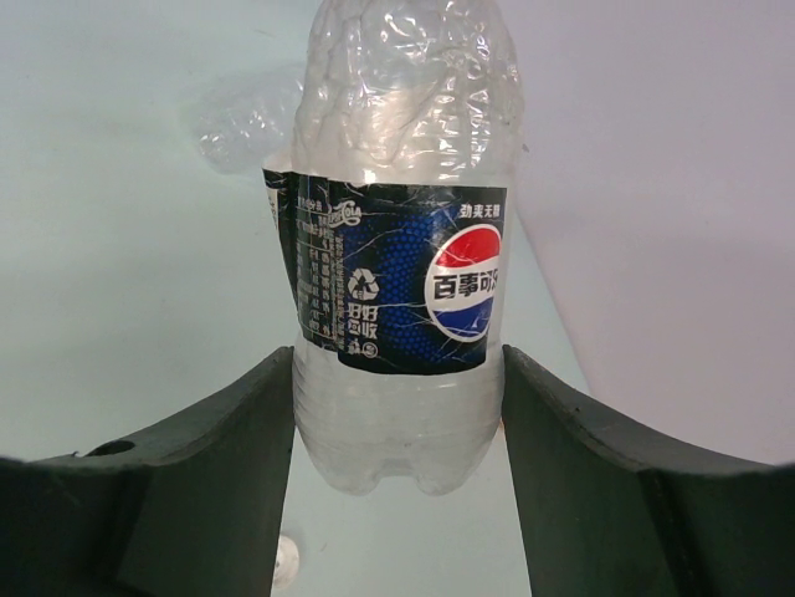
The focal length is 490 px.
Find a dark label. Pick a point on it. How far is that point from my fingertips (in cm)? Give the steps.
Where the fingertips would meet: pixel (399, 356), depth ≈ 14.9 cm
Dark label: pixel (395, 276), depth ≈ 11.1 cm
Ahead = object depth - fingertip depth = 11.1 - 14.9 = -3.8 cm
Right of the fingertips ≈ -0.1 cm
Down from the fingertips ≈ -2.2 cm
Distance = √(ahead² + right² + down²) = √((-3.8)² + (-0.1)² + (-2.2)²) = 4.4 cm
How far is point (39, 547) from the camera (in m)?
0.047
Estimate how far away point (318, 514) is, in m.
0.341
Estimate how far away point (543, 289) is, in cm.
69.4
